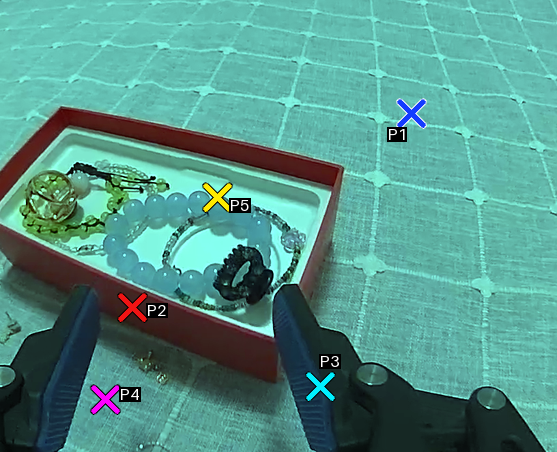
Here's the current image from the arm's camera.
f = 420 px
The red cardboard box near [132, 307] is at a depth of 7.1 in.
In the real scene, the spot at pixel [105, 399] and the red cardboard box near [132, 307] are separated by 2.0 in, point to point.
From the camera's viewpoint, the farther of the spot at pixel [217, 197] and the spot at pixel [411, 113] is the spot at pixel [411, 113].
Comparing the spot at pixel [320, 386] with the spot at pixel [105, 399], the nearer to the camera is the spot at pixel [320, 386].
